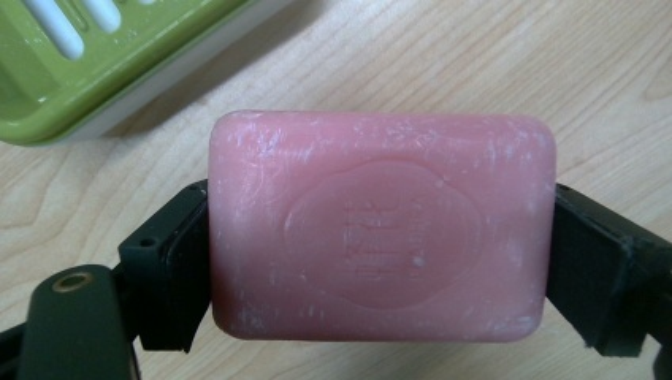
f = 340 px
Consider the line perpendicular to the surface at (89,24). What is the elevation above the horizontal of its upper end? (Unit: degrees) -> 86
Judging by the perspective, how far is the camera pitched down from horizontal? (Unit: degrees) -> 78
